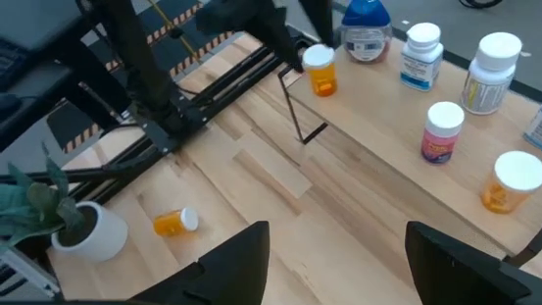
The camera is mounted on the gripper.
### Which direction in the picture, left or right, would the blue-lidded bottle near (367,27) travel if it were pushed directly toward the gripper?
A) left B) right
A

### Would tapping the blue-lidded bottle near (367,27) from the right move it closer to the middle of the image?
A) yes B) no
A

